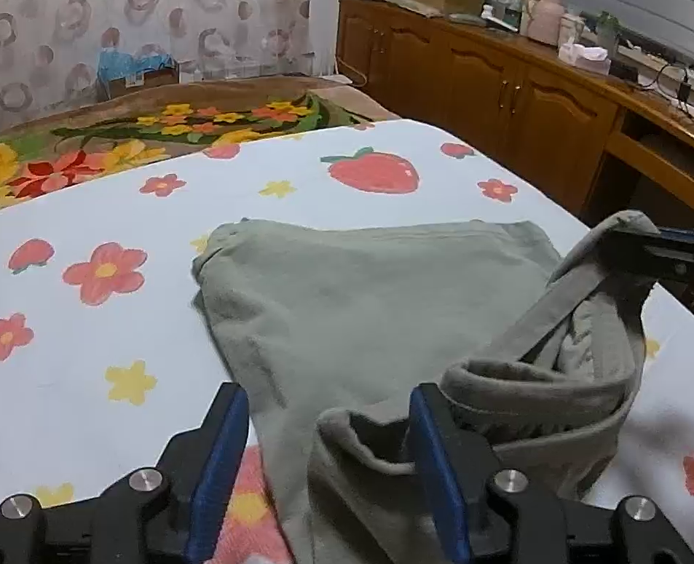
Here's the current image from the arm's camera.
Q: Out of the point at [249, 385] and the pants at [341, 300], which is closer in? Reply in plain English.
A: In this photo, of the point at [249, 385] and the pants at [341, 300], the one closer to the camera is the point at [249, 385].
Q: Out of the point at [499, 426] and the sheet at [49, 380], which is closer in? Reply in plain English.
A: In this photo, of the point at [499, 426] and the sheet at [49, 380], the one closer to the camera is the point at [499, 426].
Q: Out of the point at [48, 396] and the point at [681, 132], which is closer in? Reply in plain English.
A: In this photo, of the point at [48, 396] and the point at [681, 132], the one closer to the camera is the point at [48, 396].
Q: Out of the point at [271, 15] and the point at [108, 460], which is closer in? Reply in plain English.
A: In this photo, of the point at [271, 15] and the point at [108, 460], the one closer to the camera is the point at [108, 460].
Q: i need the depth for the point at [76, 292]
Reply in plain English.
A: The distance between the lens and the point at [76, 292] is 23.1 cm.
